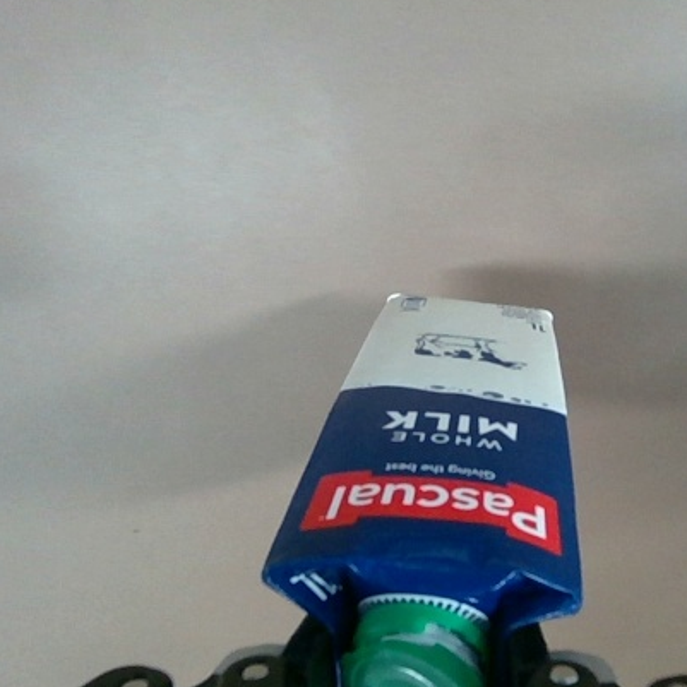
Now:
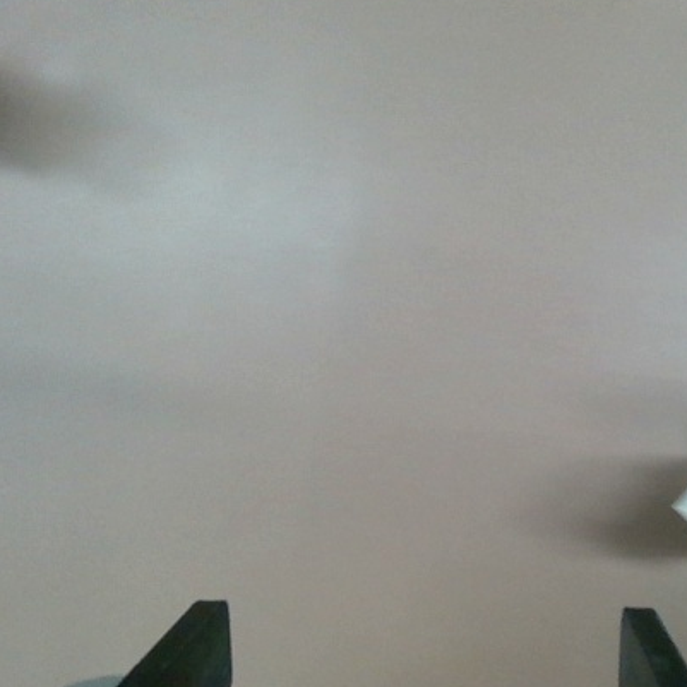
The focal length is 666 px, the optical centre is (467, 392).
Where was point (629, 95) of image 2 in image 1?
out of view
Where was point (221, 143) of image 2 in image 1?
[121, 155]
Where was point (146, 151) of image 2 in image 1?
[22, 212]
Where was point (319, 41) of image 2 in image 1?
out of view
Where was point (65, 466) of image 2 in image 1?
[130, 644]
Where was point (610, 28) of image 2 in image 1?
out of view
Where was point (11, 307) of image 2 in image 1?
out of view
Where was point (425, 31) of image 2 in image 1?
out of view
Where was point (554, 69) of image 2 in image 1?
out of view
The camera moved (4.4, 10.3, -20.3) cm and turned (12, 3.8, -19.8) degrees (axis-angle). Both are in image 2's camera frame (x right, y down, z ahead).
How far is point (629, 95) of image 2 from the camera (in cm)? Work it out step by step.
Match in image 1: out of view, so can't triangulate
Depth by eye ≈ 56.6 cm
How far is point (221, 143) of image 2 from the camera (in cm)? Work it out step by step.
Match in image 1: (121, 155)
Lens distortion: small
Corrected for the turn = (121, 155) rotated by (-12, -3.8, 19.8) degrees = (165, 191)
Parallax in x = 165 - 221 = -56 px
Pixels from centre = 165 - 467 = -302 px
Depth = (focal length · move right - pixels from centre · move ahead) / parallax = (666 · 4.4 - (-302) · (-20.3)) / (-56) = (2930.4 - 6130.6) / (-56) = -3200.2 / (-56) = 57.1 cm
